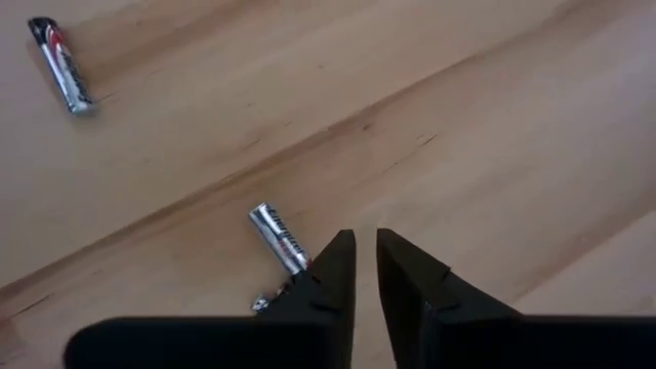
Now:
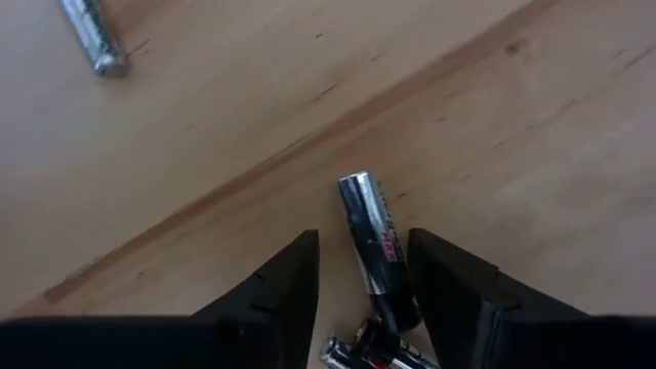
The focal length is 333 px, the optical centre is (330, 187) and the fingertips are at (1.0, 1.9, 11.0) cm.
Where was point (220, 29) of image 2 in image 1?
[176, 93]
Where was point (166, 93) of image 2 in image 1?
[129, 133]
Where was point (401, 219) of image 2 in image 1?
[297, 230]
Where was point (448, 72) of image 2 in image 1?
[328, 139]
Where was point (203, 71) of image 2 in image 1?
[160, 120]
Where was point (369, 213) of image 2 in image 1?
[271, 228]
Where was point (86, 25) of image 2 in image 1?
[67, 78]
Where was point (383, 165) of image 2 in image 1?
[283, 196]
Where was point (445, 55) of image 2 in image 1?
[329, 128]
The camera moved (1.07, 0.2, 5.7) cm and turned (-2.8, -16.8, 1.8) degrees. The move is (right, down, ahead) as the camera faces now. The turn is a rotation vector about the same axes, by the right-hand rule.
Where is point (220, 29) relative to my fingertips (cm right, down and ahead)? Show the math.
In image 1: (176, 93)
Lens distortion: small
Corrected for the turn = (176, 93) rotated by (2.8, 16.8, -1.8) degrees = (279, 87)
Shift in x = 279 - 220 = 59 px
Pixels from centre = 279 - 330 = -51 px
Depth = (focal length * move right - pixels from centre * move ahead) / shift = (333 * 1.07 - (-51) * 5.7) / 59 = (356.31 - (-290.7)) / 59 = 647.01 / 59 = 11.0 cm
Right of the camera = (x - centre x) * depth / focal length = (220 - 330) * 11.0 / 333 = -3.6 cm
Down from the camera = (y - centre y) * depth / focal length = (29 - 187) * 11.0 / 333 = -5.2 cm
Offset = (right, down, depth) - fingertips = (-3.6, -5.2, 11.0) - (1.0, 1.9, 11.0) = (-4.6, -7.1, 0.0) cm
Between the fingers? no
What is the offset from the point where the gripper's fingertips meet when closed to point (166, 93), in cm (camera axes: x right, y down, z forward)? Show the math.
In image 1: (129, 133)
Lens distortion: small
Corrected for the turn = (129, 133) rotated by (2.8, 16.8, -1.8) degrees = (242, 128)
Shift in x = 242 - 166 = 76 px
Pixels from centre = 242 - 330 = -88 px
Depth = (focal length * move right - pixels from centre * move ahead) / shift = (333 * 1.07 - (-88) * 5.7) / 76 = (356.31 - (-501.6)) / 76 = 857.91 / 76 = 11.3 cm
Right of the camera = (x - centre x) * depth / focal length = (166 - 330) * 11.3 / 333 = -5.6 cm
Down from the camera = (y - centre y) * depth / focal length = (93 - 187) * 11.3 / 333 = -3.2 cm
Offset = (right, down, depth) - fingertips = (-5.6, -3.2, 11.3) - (1.0, 1.9, 11.0) = (-6.6, -5.1, 0.3) cm
Between the fingers? no
